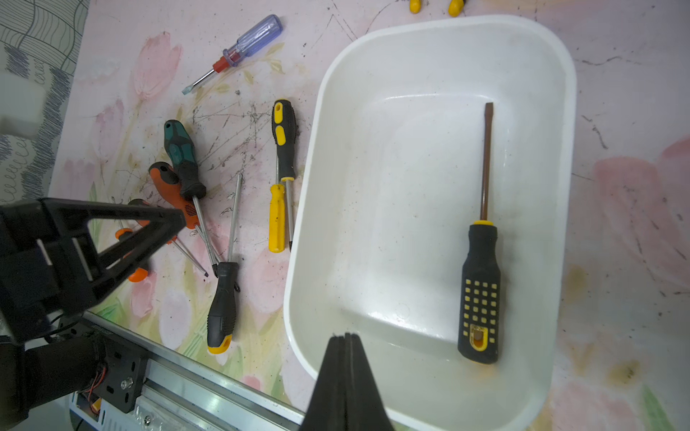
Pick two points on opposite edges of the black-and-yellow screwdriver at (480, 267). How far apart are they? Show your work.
Real span ≈ 19.2 cm
Opposite edges: (477, 361), (487, 103)
Span in pixels = √((487 - 477)² + (361 - 103)²) = 258 px
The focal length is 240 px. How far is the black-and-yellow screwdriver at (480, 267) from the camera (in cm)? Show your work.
Depth = focal length × real span / span in pixels = 240 × 19.2 / 258 = 17.9 cm
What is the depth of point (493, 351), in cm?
16.5
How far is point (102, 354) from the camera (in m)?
0.33
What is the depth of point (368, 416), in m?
0.06
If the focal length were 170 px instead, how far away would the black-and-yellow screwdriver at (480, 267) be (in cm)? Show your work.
Depth = focal length × real span / span in pixels = 170 × 19.2 / 258 = 12.7 cm
